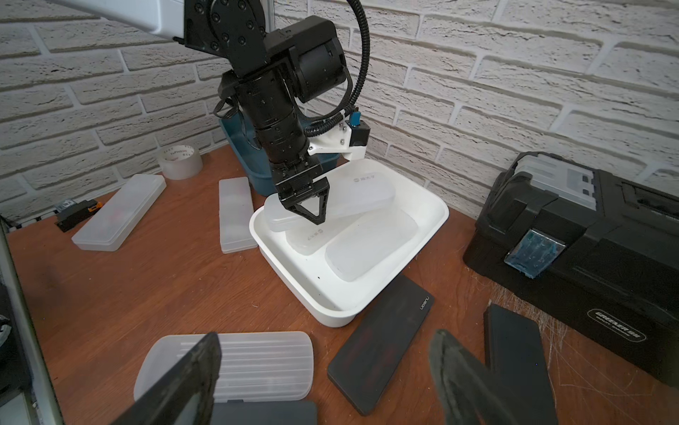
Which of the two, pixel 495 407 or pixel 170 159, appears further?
pixel 170 159

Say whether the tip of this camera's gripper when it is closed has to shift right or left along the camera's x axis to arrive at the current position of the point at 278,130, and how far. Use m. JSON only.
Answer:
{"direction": "left", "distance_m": 0.055}

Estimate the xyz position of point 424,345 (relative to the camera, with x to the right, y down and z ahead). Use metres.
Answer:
(0.148, 0.194, 0.360)

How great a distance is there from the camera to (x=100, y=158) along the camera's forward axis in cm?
58.5

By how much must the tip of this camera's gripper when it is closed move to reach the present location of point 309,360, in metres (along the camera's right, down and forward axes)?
(-0.025, 0.140, 0.225)

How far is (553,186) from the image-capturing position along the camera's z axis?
14.05 inches

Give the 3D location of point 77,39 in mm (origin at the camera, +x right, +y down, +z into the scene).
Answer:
(-510, -321, 483)

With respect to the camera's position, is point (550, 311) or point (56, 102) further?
point (56, 102)

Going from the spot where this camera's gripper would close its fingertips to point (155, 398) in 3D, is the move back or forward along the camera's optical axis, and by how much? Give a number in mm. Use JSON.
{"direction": "back", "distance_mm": 33}

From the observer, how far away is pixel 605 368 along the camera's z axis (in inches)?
14.33

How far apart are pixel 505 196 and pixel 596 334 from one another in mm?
250

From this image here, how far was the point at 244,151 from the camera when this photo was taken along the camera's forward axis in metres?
0.698

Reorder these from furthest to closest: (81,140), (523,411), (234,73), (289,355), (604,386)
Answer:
(81,140)
(604,386)
(289,355)
(234,73)
(523,411)

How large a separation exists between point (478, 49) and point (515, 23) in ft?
0.197

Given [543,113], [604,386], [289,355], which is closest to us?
[289,355]

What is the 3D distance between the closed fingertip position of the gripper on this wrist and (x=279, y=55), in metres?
0.242

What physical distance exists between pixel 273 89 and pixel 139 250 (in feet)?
1.327

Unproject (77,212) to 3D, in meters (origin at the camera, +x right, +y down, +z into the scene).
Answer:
(-0.499, 0.008, 0.474)

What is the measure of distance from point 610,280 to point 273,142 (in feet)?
1.569

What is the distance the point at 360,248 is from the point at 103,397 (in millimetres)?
405

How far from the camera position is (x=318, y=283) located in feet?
1.371

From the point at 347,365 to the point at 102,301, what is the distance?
0.389m

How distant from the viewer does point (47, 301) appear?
1.208 feet

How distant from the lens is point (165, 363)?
30.4 cm

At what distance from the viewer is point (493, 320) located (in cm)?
37.2

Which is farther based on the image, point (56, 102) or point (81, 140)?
point (81, 140)

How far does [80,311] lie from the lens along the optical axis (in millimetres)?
361
